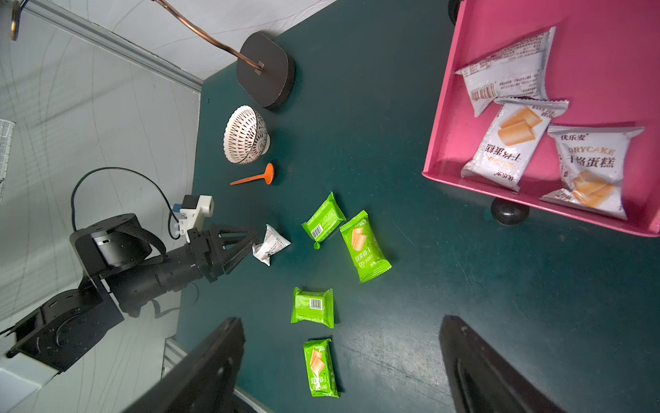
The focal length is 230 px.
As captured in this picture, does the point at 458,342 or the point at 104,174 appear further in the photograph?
the point at 104,174

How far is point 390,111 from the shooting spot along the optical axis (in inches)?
14.15

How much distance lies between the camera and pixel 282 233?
0.453m

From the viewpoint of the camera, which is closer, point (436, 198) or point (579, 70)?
point (579, 70)

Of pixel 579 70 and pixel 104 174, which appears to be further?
pixel 104 174

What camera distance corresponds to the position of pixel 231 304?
0.512 meters

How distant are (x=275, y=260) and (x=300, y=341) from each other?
0.468ft

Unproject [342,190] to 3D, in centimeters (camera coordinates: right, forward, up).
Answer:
(1.1, 38.8, 1.8)

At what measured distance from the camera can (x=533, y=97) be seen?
0.212 meters

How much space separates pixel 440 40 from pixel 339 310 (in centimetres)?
40.3

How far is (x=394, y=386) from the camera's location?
0.987 ft

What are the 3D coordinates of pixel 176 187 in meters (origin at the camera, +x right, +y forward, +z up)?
(-0.480, 0.696, 0.040)

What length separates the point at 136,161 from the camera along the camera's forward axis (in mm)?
618

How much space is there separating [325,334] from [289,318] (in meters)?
0.081

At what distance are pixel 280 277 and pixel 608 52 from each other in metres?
0.481

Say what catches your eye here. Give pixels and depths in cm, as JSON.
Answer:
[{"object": "pink drawer", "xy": [499, 42], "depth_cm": 22.3}]

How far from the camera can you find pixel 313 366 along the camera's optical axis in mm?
357

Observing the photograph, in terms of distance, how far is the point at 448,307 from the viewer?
280mm
